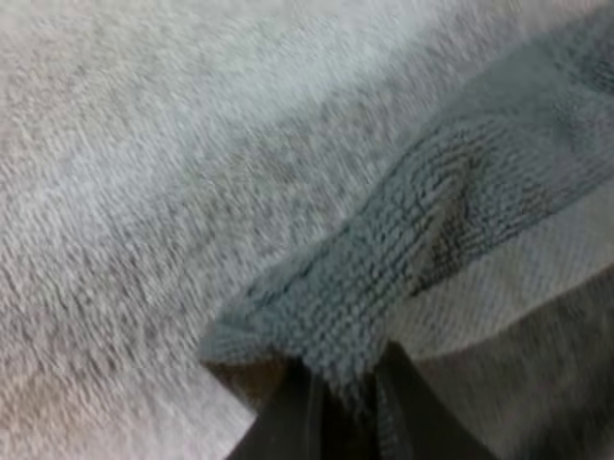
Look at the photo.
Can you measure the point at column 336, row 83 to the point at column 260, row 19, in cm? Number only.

3.7

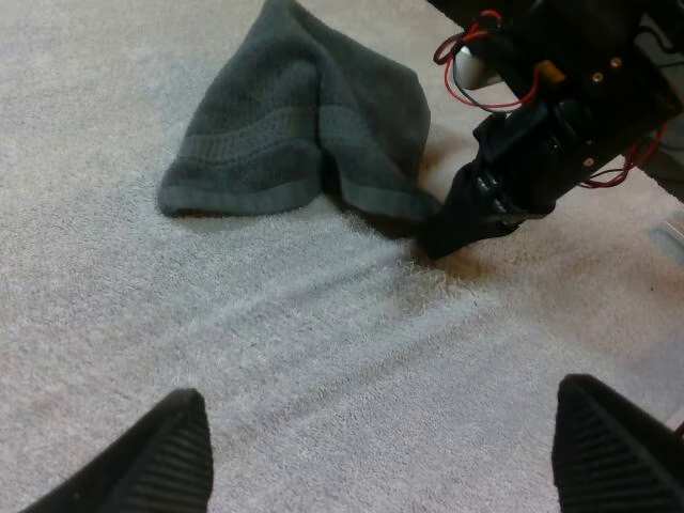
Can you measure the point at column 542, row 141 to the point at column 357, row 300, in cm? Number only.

15.3

